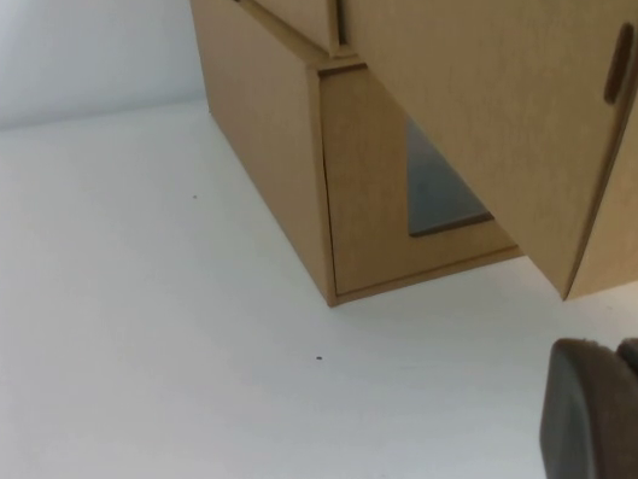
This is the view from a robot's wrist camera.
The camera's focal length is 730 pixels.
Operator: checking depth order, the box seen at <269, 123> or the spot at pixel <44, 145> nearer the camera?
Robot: I'd say the box seen at <269, 123>.
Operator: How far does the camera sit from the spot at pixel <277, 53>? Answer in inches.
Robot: Somewhere near 14.7 inches.
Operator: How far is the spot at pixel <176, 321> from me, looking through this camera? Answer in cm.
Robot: Estimated at 41.4 centimeters.
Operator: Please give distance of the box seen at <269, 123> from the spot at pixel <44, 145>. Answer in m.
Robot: I get 0.286 meters.
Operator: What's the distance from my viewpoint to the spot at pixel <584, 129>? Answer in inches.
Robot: 7.4 inches.
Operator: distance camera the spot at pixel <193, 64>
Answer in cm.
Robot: 67.2 centimeters or so.
